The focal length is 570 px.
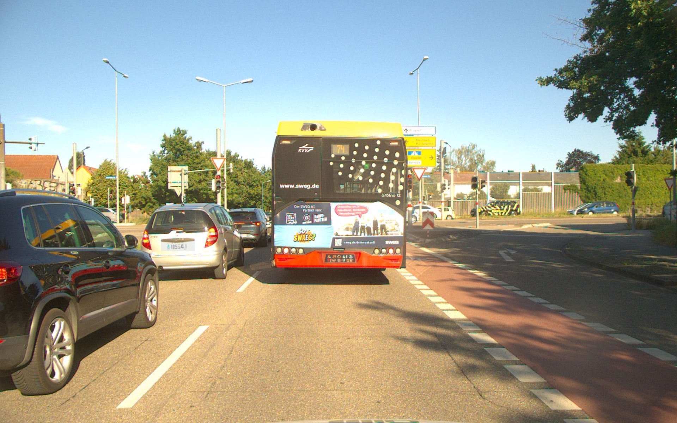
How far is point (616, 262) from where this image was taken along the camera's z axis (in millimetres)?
14680

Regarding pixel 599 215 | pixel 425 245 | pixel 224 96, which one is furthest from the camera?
pixel 599 215

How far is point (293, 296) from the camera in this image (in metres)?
9.72

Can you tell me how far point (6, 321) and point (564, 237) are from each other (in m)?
25.6

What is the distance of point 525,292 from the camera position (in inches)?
412

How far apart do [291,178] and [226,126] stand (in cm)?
2155

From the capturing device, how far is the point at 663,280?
38.6 ft

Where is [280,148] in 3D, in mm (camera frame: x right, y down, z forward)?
(-1175, -1050, 10454)

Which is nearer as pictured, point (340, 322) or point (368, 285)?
point (340, 322)

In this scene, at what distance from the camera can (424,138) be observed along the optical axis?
32.3m

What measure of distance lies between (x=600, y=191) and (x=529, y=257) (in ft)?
179

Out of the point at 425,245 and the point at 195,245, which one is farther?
the point at 425,245

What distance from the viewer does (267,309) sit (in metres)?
8.53

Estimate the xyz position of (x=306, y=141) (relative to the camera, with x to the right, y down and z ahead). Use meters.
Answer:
(-0.70, -1.18, 10.52)

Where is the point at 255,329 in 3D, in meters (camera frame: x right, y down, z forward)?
(-1.12, 1.46, 7.18)

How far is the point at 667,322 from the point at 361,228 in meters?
5.06

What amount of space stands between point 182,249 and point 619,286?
8.88 m

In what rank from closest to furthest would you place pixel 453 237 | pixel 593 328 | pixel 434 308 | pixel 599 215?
pixel 593 328
pixel 434 308
pixel 453 237
pixel 599 215

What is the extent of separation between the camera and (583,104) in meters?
15.9

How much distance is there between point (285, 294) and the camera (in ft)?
32.8

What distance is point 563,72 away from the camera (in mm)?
15656

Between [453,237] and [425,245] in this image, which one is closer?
[425,245]

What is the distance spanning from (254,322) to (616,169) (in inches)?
2728
